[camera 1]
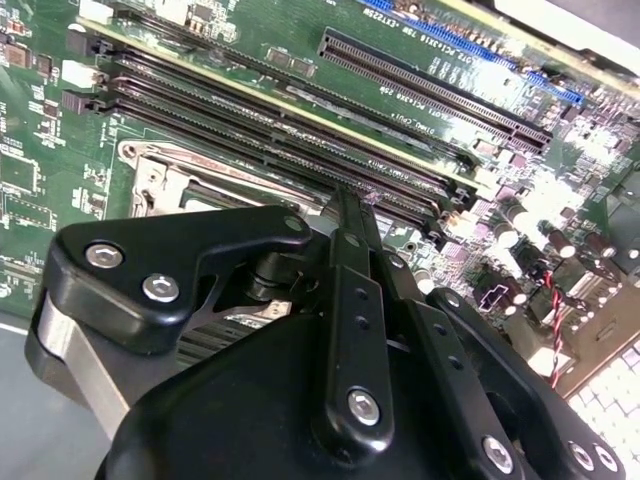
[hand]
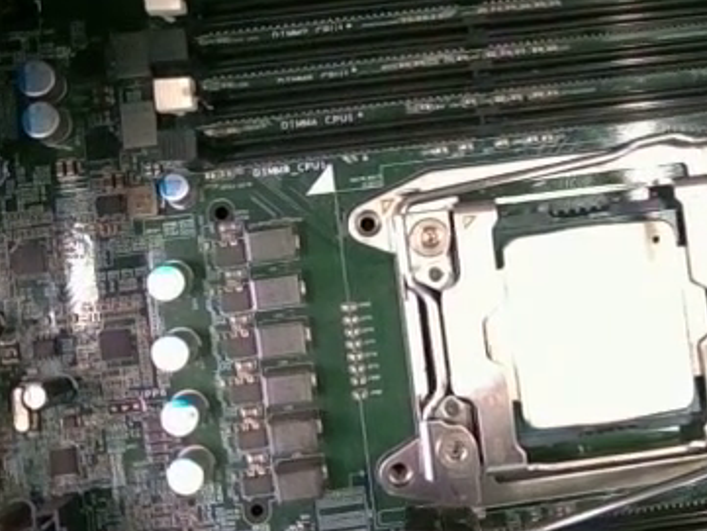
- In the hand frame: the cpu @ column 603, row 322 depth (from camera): 167 mm
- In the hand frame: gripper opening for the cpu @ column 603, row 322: 42 mm
